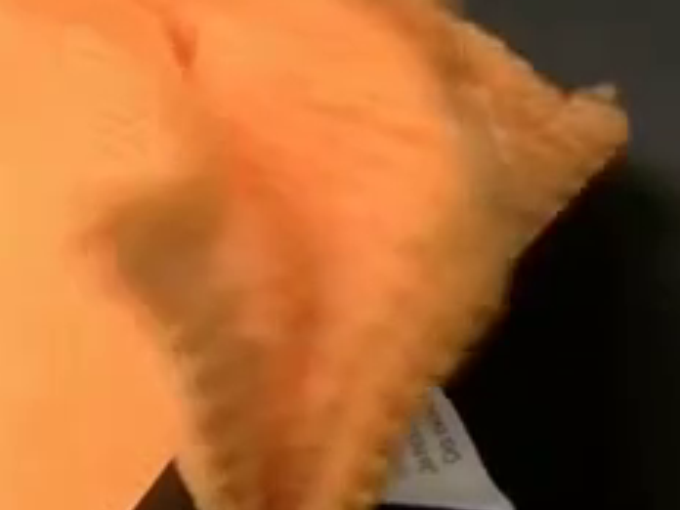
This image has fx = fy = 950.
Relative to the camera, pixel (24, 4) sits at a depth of 137 mm.
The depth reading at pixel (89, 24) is 132 mm.
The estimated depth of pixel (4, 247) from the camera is 136 mm.
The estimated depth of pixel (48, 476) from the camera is 130 mm.
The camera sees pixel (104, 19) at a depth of 131 mm.
